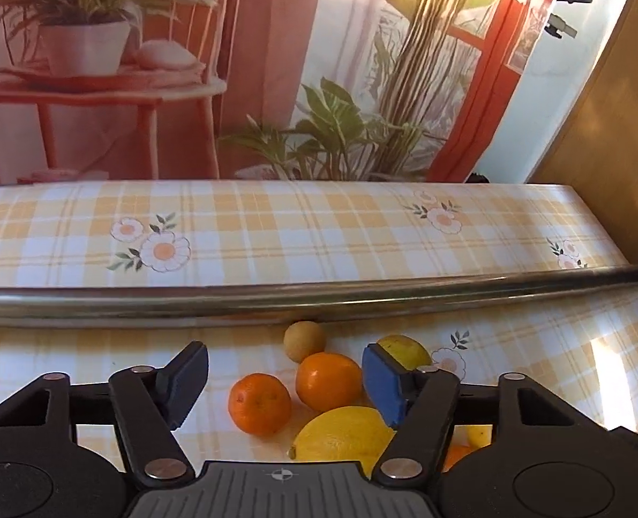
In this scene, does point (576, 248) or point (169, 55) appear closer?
point (576, 248)

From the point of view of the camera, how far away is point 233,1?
45.7cm

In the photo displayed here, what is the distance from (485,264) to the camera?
0.360 meters

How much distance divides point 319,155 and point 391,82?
18.2 centimetres

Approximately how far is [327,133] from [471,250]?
37.7cm

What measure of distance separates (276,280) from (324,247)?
0.055 meters

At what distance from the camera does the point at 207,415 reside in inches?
8.35

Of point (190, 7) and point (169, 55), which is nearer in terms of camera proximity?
point (190, 7)

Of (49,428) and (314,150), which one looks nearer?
(49,428)

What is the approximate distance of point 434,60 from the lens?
569mm

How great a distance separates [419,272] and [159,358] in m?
0.214

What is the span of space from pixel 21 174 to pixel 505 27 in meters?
0.885

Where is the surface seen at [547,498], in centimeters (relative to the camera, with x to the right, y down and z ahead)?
(3.8, 3.8, 4.9)

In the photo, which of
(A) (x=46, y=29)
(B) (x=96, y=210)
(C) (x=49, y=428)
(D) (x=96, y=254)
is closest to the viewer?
(C) (x=49, y=428)

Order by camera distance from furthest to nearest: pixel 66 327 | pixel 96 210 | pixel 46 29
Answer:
pixel 46 29 → pixel 96 210 → pixel 66 327

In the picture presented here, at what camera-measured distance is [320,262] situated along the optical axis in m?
0.312

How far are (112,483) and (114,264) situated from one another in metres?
0.243

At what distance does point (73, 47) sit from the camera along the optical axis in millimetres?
440

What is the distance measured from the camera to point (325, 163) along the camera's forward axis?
0.699 m

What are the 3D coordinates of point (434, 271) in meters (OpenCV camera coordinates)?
(0.099, 0.011, 0.337)

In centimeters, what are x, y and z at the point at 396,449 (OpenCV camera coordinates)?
(1.5, 3.5, 6.7)

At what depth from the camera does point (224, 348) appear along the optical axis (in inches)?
9.55

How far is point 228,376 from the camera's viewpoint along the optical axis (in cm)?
23.1
